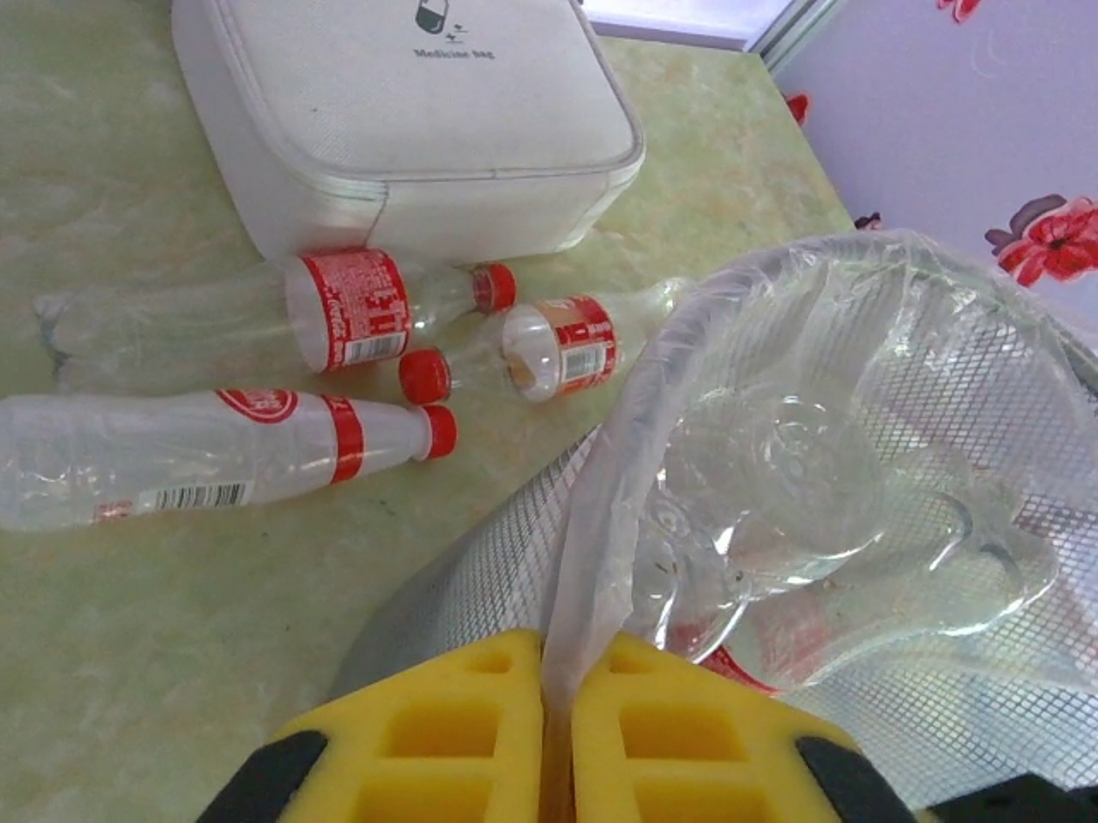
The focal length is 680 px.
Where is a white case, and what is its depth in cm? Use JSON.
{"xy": [452, 129], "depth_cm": 37.6}
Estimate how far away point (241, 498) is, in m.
0.305
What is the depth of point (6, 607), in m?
0.279
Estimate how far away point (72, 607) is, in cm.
29.0
